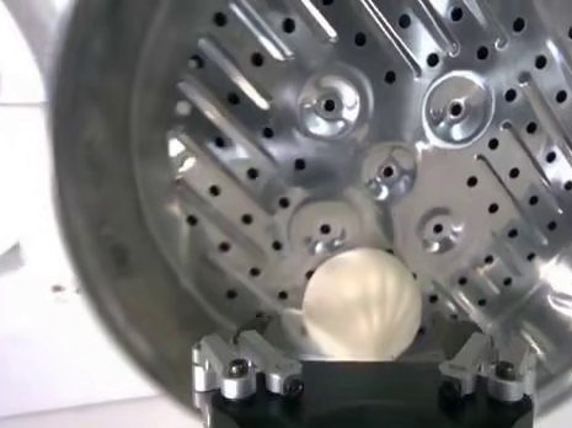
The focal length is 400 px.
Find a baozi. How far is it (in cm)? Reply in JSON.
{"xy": [361, 304], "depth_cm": 23.8}
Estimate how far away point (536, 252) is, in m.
0.271
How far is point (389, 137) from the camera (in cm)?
23.4
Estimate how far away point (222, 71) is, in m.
0.208
